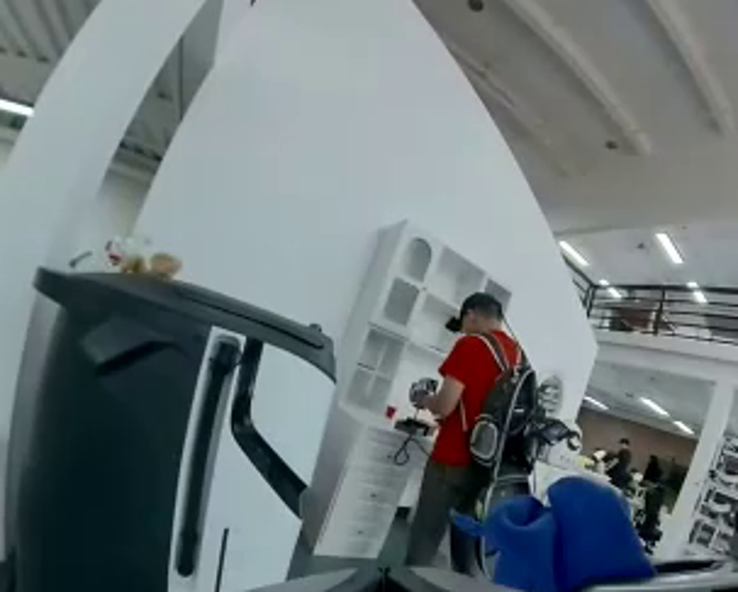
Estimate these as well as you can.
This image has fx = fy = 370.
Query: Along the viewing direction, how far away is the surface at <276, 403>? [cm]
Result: 76.3 cm.
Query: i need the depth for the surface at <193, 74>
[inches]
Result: 83.1 in.
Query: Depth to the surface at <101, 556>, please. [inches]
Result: 21.0 in.
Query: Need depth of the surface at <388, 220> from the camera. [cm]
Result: 236.8 cm.
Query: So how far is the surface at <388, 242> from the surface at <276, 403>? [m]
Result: 1.633 m.
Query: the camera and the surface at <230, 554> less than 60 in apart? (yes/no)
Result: Yes.
